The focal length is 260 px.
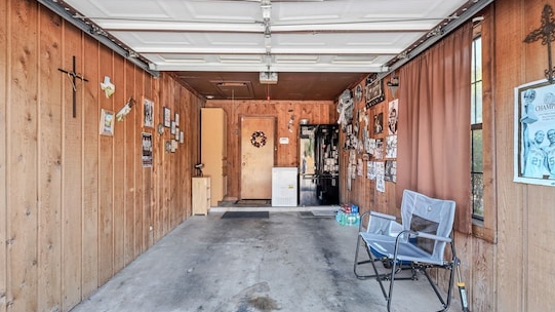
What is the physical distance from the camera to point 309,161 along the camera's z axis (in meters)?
5.70

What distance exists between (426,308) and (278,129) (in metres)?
5.03

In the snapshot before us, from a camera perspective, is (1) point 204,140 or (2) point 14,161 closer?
(2) point 14,161

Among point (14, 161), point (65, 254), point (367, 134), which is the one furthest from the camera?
point (367, 134)

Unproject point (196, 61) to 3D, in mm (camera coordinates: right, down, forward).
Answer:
(-930, -1081, 2923)

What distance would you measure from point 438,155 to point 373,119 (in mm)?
1643

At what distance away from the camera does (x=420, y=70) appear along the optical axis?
8.55ft

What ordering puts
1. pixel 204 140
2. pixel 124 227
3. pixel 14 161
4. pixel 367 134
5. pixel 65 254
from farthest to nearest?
1. pixel 204 140
2. pixel 367 134
3. pixel 124 227
4. pixel 65 254
5. pixel 14 161

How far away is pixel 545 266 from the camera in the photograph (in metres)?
1.48

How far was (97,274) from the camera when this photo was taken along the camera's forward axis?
2.33 m

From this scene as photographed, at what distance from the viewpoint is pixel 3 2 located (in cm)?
152

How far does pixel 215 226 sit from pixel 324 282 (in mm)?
2426

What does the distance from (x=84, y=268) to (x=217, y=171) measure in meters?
3.68

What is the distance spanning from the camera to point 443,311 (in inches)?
75.2

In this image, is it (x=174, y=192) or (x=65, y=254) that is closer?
(x=65, y=254)

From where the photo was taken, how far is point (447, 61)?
7.25 ft

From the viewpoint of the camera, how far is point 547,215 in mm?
1477

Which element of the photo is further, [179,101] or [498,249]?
[179,101]

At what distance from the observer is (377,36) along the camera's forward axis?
2306mm

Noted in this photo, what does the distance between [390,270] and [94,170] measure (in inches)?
122

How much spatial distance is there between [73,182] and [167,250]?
1581mm

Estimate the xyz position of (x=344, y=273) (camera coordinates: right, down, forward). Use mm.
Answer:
(683, 1214, 2661)

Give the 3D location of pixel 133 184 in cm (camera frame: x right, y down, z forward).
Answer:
(-169, 33, 298)
